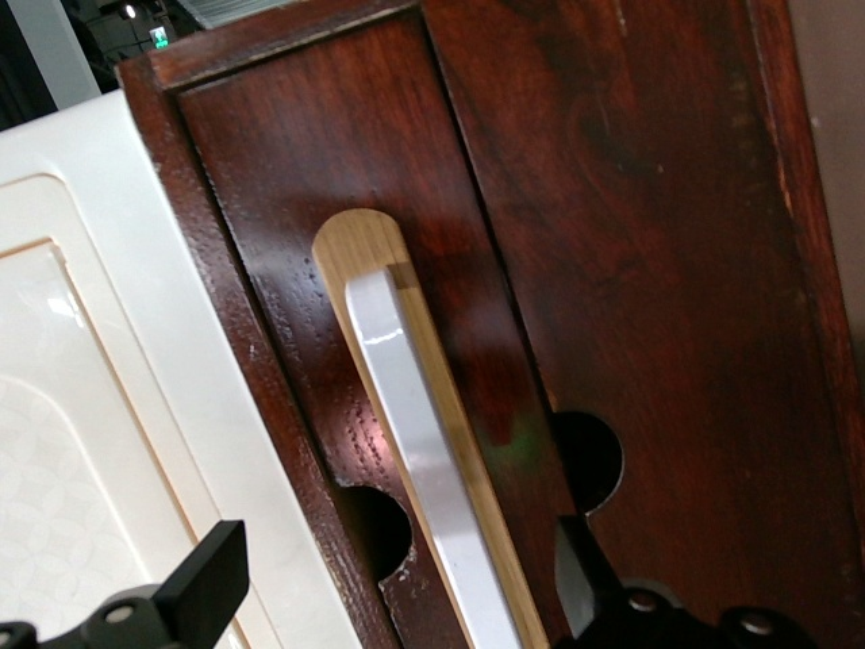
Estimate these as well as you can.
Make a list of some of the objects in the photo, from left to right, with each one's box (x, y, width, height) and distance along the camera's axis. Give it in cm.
white cabinet door: [0, 93, 360, 556], 18.4 cm
dark brown wooden cabinet: [122, 0, 743, 649], 17.6 cm
white and wooden handle: [314, 210, 235, 439], 15.4 cm

